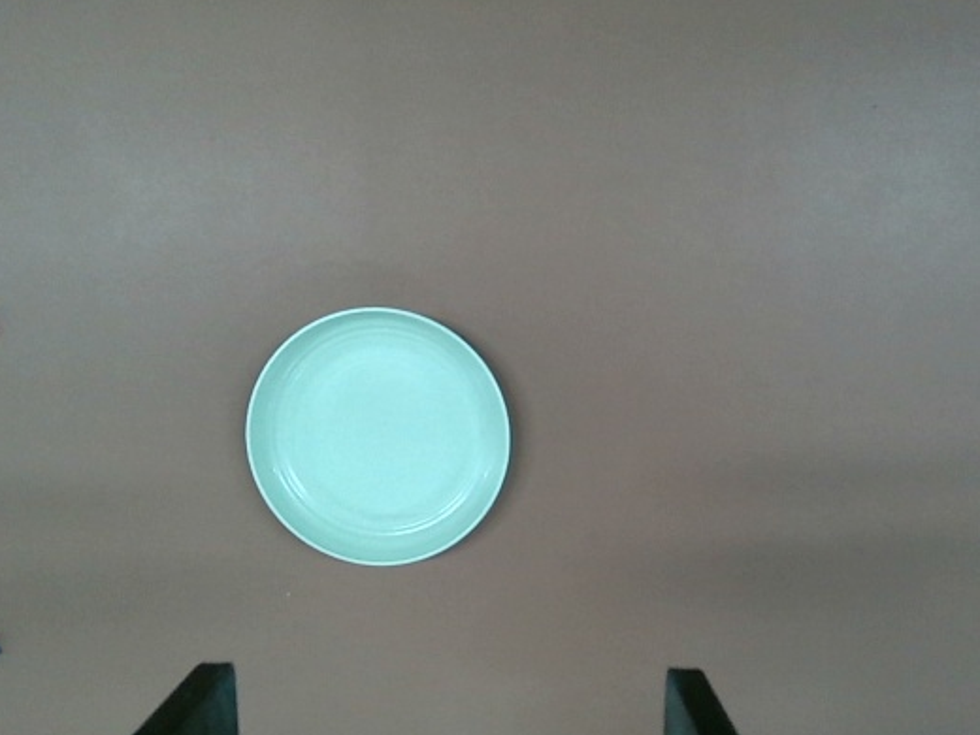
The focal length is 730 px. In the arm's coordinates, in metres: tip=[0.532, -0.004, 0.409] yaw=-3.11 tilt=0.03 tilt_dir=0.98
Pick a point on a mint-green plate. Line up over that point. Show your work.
Mint-green plate: at (377, 424)
Going straight down, the gripper lands at: (495, 425)
Error right in the image ≈ -0.092 m
Error up in the image ≈ 0.000 m
Image right, in the arm's axes = (cos(yaw), sin(yaw)) = (cos(-3.11), sin(-3.11)) = (-1.000, -0.032)
Image up, in the arm's axes = (-sin(yaw), cos(yaw)) = (0.032, -1.000)
Move = error right * image right + error up * image up = -0.092 * (-1.000, -0.032) + 0.000 * (0.032, -1.000) = (0.092, 0.003) m
New position = tip + move = (0.532, -0.004) + (0.092, 0.003) = (0.624, -0.001) m
Length of the move = sqrt(0.092^2 + 0.003^2) = 0.092 m
Already lined up (within 0.02 m)? 0.092 >= 0.02, so no
